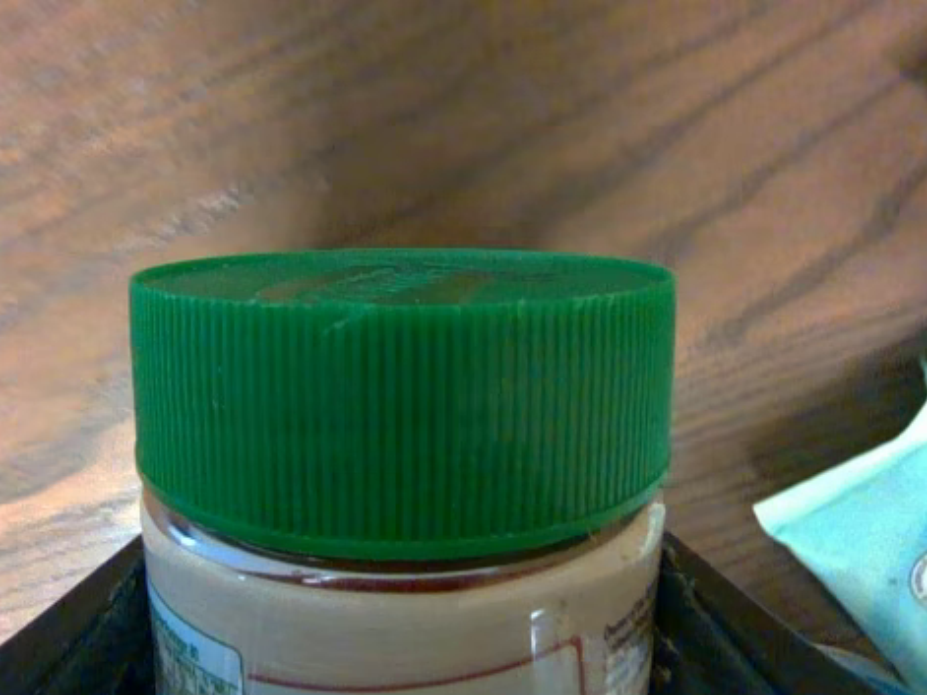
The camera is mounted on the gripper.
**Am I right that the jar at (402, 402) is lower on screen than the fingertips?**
No.

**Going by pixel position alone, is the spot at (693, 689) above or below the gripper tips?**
In the image, the spot at (693, 689) is below the gripper tips.

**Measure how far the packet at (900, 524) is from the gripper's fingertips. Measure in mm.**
111 mm away.

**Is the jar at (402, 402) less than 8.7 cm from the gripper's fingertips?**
Yes

